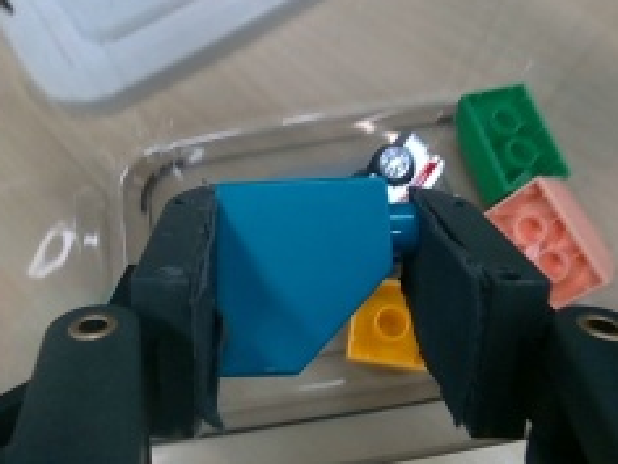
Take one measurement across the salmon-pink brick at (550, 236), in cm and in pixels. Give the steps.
Physical span: about 4.8 cm
Endpoints: (518, 188), (588, 293)
Span in pixels = sqrt((588 - 518)^2 + (293 - 188)^2) = 126 px
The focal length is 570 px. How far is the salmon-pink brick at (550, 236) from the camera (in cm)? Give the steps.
Depth = focal length * physical span / span in pixels = 570 * 4.8 / 126 = 21.7 cm
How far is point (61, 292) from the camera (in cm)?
25.8
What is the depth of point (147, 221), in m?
0.269
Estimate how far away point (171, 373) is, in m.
0.075
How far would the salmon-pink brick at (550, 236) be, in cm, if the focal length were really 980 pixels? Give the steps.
Depth = focal length * physical span / span in pixels = 980 * 4.8 / 126 = 37.3 cm
